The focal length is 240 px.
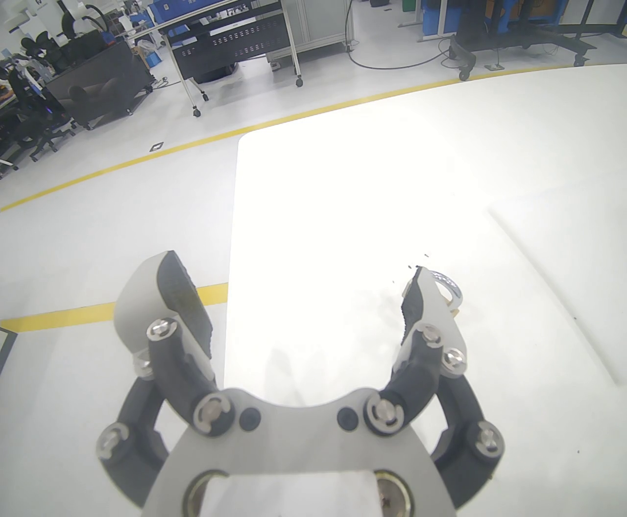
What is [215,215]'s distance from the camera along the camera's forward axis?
141.4 cm

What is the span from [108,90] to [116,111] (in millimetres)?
546

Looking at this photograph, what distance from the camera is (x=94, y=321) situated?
3.650ft

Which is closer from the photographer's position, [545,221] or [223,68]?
[545,221]

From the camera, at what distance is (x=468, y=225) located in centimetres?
28.6

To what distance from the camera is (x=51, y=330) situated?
1.115 m

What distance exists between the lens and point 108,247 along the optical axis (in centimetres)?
148.2

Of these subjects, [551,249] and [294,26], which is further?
[294,26]

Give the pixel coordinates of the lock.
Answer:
(451, 289)

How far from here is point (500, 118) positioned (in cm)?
39.5

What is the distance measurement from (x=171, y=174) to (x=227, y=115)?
881 mm

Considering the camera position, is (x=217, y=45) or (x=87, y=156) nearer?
(x=217, y=45)

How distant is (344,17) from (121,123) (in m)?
2.926

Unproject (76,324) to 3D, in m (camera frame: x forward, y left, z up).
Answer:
(1.114, 1.158, -0.337)

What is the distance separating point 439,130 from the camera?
1.302 ft

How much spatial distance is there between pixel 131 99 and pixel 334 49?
107.67 inches

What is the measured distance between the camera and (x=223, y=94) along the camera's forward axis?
2.536 meters

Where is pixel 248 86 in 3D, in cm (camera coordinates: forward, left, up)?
(251.0, 62.0, 188.9)
